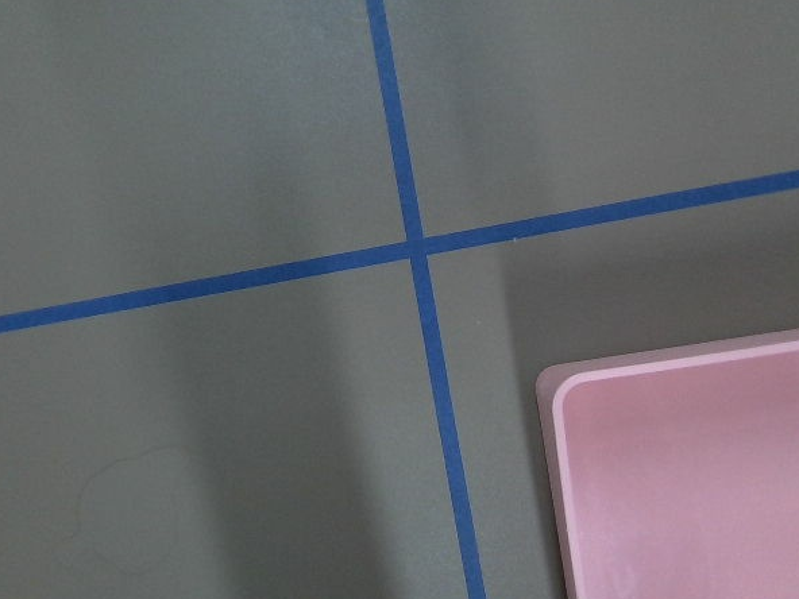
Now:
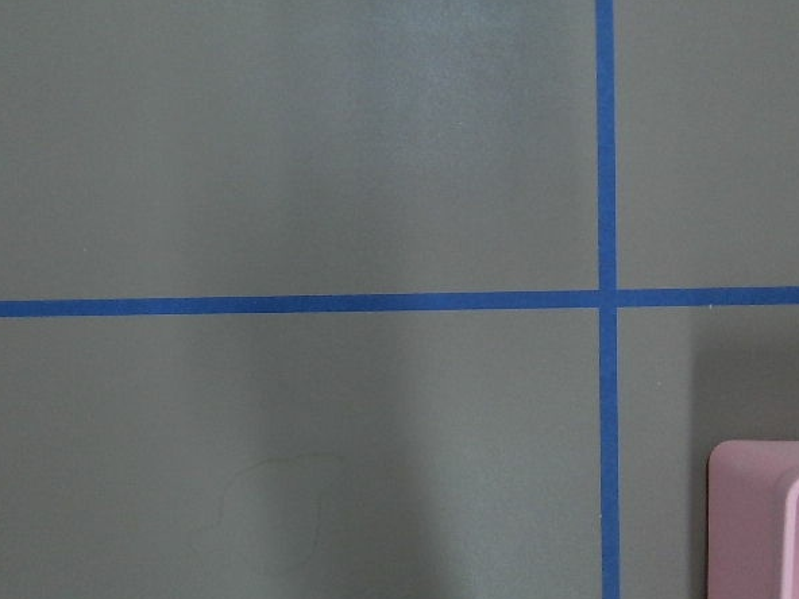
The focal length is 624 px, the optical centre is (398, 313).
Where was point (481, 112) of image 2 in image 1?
[265, 85]
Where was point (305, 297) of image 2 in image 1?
[125, 294]
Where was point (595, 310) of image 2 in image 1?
[407, 261]
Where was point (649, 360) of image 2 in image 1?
[466, 302]
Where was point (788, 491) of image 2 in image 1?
[554, 398]
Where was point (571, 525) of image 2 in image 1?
[417, 474]
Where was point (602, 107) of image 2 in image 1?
[381, 62]
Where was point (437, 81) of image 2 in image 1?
[219, 61]
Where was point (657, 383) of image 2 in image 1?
[477, 323]
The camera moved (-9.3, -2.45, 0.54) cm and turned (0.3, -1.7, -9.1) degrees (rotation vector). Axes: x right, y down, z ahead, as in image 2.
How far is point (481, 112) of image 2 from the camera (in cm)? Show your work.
Same point in image 1: (265, 85)
Lens distortion: small
Corrected for the turn = (265, 85) rotated by (-0.3, 1.7, 9.1) degrees = (322, 73)
Shift in x = 322 - 481 = -159 px
Pixels from centre = 322 - 398 = -76 px
Depth = (focal length · move right - pixels from centre · move ahead) / shift = (624 · (-9.3) - (-76) · 0.54) / (-159) = (-5803.2 - (-41.04)) / (-159) = -5762.16 / (-159) = 36.2 cm
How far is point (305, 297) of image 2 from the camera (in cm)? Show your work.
Same point in image 1: (125, 294)
Lens distortion: small
Corrected for the turn = (125, 294) rotated by (-0.3, 1.7, 9.1) degrees = (153, 257)
Shift in x = 153 - 305 = -152 px
Pixels from centre = 153 - 398 = -245 px
Depth = (focal length · move right - pixels from centre · move ahead) / shift = (624 · (-9.3) - (-245) · 0.54) / (-152) = (-5803.2 - (-132.3)) / (-152) = -5670.9 / (-152) = 37.3 cm
